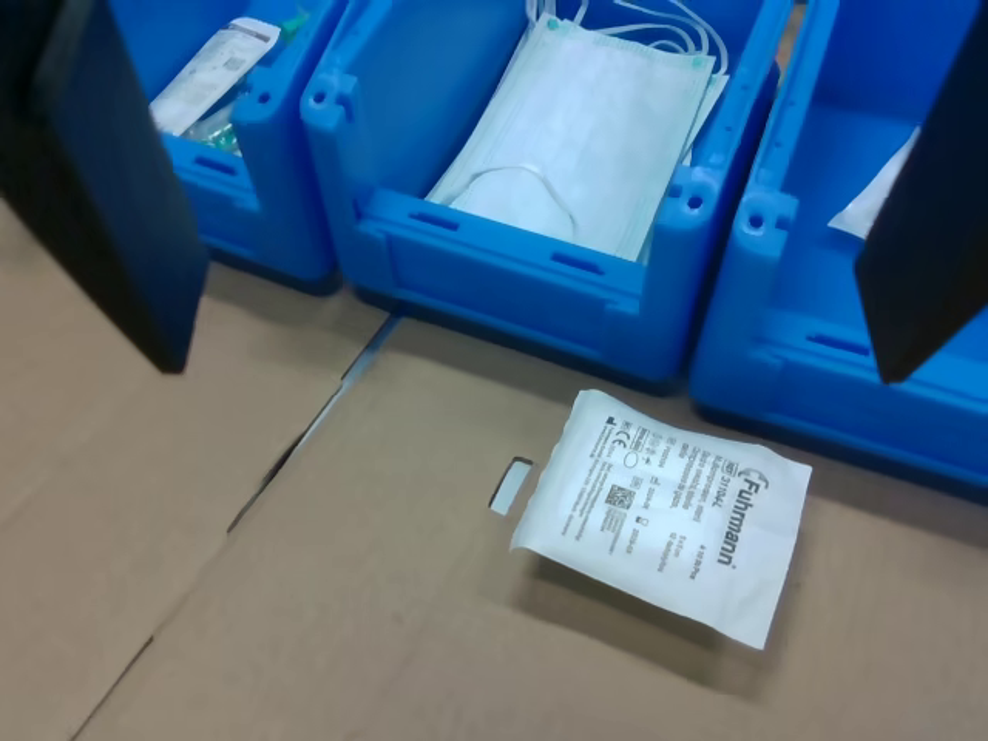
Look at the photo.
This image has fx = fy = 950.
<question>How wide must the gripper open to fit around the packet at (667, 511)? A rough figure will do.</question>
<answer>9 centimetres.</answer>
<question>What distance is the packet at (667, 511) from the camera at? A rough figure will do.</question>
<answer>31 centimetres.</answer>
